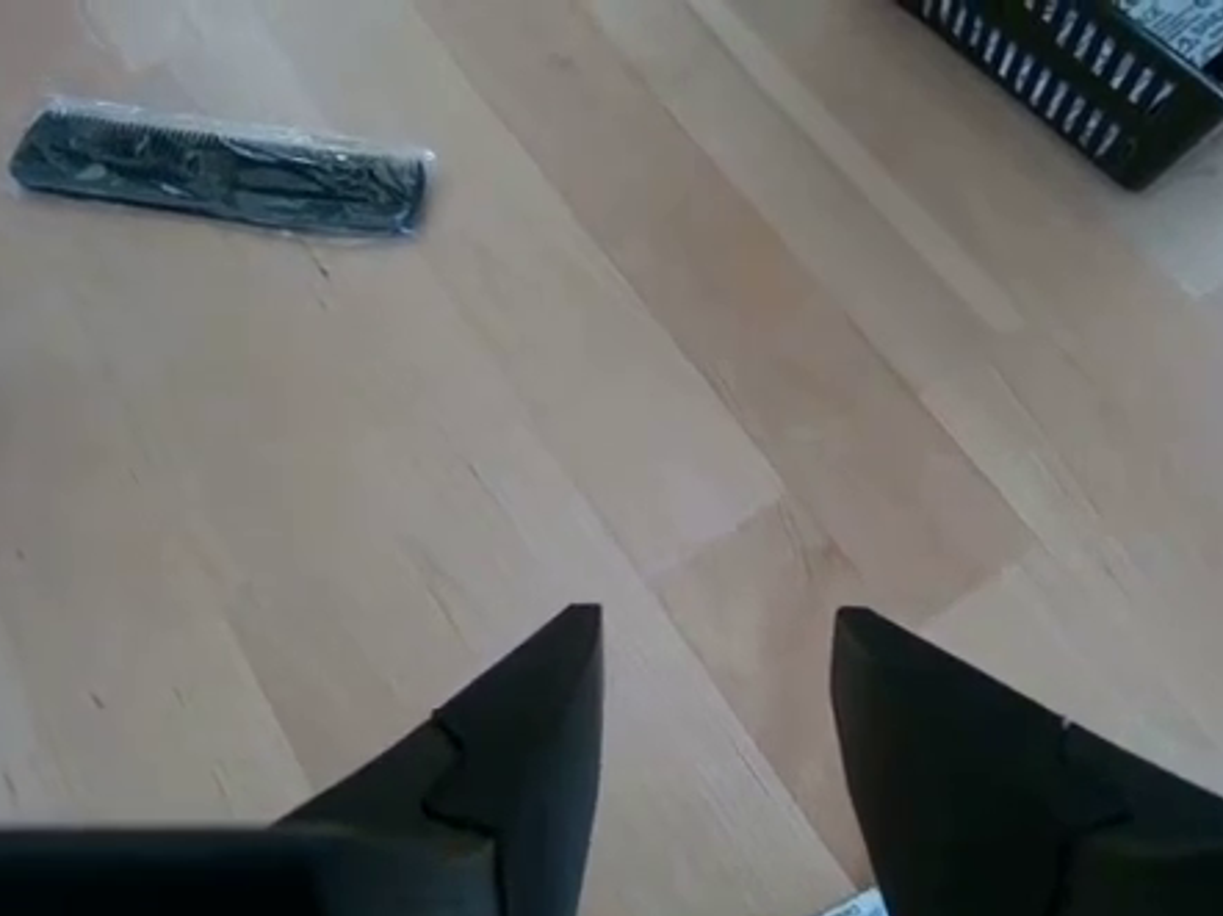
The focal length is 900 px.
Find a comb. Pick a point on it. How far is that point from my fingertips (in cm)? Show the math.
Where the fingertips would meet: pixel (729, 647), depth ≈ 10.9 cm
Comb: pixel (325, 184), depth ≈ 27.6 cm
Forward = object depth - fingertip depth = 27.6 - 10.9 = 16.7 cm
Right of the fingertips ≈ -10.8 cm
Down from the fingertips ≈ -11.4 cm
Distance = √(forward² + right² + down²) = √(16.7² + (-10.8)² + (-11.4)²) = 22.9 cm
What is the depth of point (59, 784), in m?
0.208
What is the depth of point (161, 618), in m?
0.224
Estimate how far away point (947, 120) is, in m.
0.295
